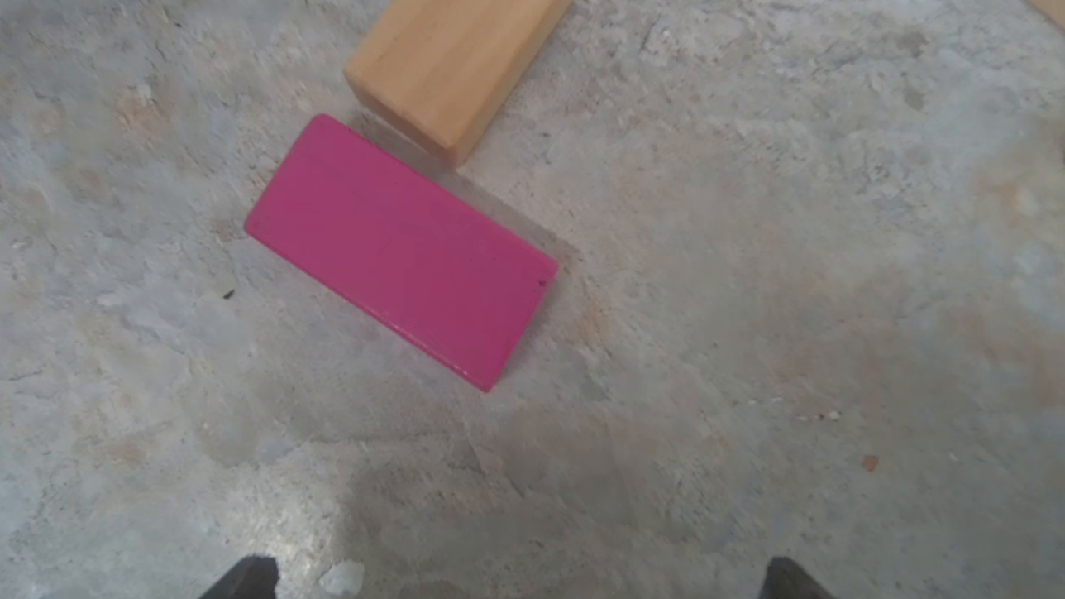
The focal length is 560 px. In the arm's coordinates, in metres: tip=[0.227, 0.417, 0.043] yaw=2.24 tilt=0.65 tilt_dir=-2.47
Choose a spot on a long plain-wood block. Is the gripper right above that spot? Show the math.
Long plain-wood block: pixel (450, 45)
Spot straight below the gripper: (515, 538)
Error right in the image ≈ -0.015 m
Error up in the image ≈ 0.097 m
Image right, in the arm's axes = (cos(yaw), sin(yaw)) = (cos(2.24), sin(2.24)) = (-0.620, 0.784)
Image up, in the arm's axes = (-sin(yaw), cos(yaw)) = (-0.784, -0.620)
Move = error right * image right + error up * image up = -0.015 * (-0.620, 0.784) + 0.097 * (-0.784, -0.620) = (-0.067, -0.072) m
Goal = tip + move = (0.227, 0.417) + (-0.067, -0.072) = (0.160, 0.345) m
Length of the move = sqrt((-0.067)^2 + (-0.072)^2) = 0.098 m
Lined up (within 0.02 m)? 0.098 >= 0.02, so no
